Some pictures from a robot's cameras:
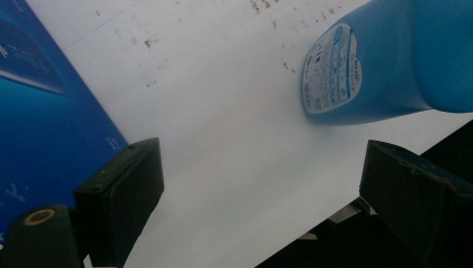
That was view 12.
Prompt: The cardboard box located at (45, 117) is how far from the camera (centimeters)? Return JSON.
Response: {"answer_cm": 15.1}

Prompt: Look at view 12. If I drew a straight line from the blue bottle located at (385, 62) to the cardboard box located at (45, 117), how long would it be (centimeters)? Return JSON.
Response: {"answer_cm": 19.9}

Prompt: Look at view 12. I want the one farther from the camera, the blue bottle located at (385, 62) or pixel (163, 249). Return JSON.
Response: {"answer": "pixel (163, 249)"}

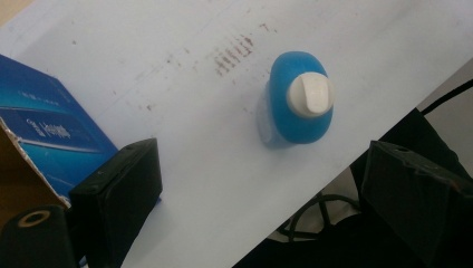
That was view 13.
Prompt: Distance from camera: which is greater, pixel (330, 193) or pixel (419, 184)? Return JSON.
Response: {"answer": "pixel (330, 193)"}

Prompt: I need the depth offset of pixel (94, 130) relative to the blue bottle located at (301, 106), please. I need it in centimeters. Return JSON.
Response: {"answer_cm": 16.9}

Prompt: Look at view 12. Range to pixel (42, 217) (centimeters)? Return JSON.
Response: {"answer_cm": 6.0}

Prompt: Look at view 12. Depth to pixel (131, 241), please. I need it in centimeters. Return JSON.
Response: {"answer_cm": 7.6}

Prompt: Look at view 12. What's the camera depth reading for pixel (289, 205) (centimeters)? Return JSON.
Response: {"answer_cm": 25.9}

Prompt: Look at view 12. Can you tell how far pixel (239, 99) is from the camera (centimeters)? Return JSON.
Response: {"answer_cm": 25.3}

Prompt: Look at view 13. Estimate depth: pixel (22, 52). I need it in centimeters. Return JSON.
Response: {"answer_cm": 37.0}

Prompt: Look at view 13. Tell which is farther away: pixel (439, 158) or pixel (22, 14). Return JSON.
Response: {"answer": "pixel (439, 158)"}

